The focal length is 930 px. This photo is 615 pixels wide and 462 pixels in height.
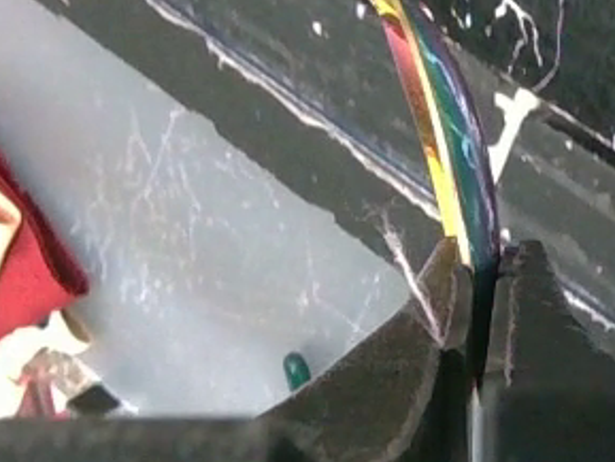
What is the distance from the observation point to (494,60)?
314mm

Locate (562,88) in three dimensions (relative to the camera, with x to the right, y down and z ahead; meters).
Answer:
(0.084, -0.047, 0.297)

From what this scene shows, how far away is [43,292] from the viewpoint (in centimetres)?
72.7

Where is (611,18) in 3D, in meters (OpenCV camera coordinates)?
(0.092, -0.065, 0.268)

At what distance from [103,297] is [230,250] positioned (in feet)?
0.676

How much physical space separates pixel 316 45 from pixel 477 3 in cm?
9.6

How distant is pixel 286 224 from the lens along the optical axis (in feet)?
1.552

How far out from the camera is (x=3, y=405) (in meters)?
0.906

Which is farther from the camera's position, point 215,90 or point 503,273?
point 215,90

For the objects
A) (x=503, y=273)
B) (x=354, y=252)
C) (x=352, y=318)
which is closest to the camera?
(x=503, y=273)

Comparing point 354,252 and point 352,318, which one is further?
point 352,318

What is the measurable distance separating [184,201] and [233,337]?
9.6cm

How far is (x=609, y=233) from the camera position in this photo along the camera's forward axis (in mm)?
316

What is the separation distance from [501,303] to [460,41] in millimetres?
226

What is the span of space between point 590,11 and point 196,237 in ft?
1.062

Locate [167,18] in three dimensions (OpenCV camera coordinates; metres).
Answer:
(-0.063, -0.099, 0.448)

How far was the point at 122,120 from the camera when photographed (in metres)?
0.543

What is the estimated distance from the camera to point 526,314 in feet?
0.345

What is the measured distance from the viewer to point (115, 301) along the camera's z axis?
69.4 centimetres

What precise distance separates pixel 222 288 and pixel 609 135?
1.028ft

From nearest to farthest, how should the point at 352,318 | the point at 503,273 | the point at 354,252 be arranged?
the point at 503,273 → the point at 354,252 → the point at 352,318

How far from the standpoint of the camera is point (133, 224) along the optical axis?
0.608m
